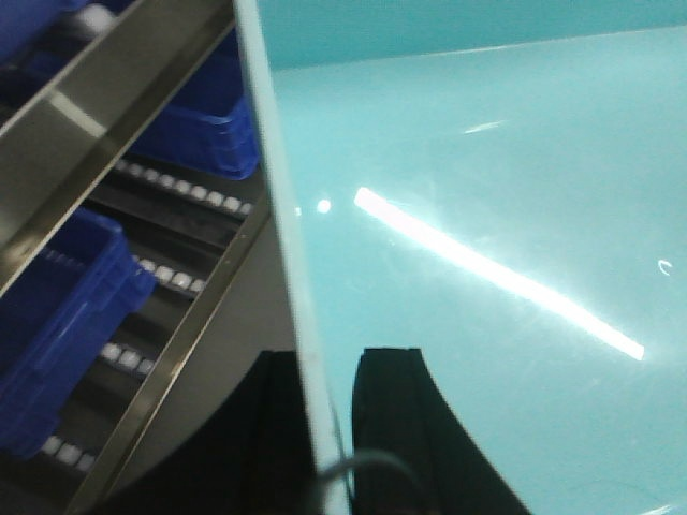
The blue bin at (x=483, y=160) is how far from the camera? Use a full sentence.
The distance from the camera to the blue bin at (x=483, y=160) comes out to 0.211 m.
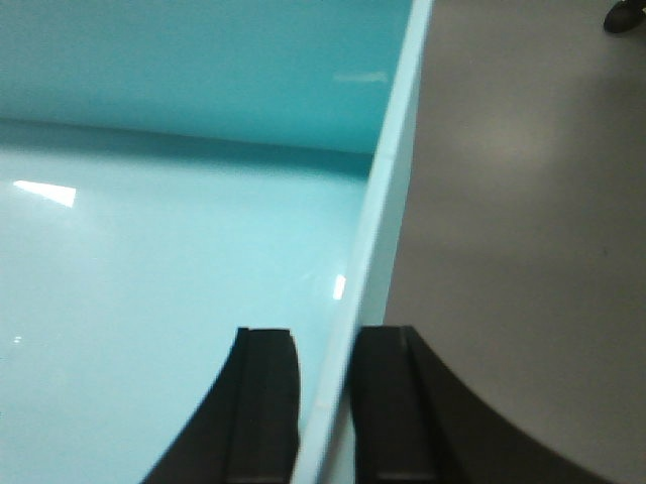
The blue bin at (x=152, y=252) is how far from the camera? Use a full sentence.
The distance from the camera to the blue bin at (x=152, y=252) comes out to 0.221 m.
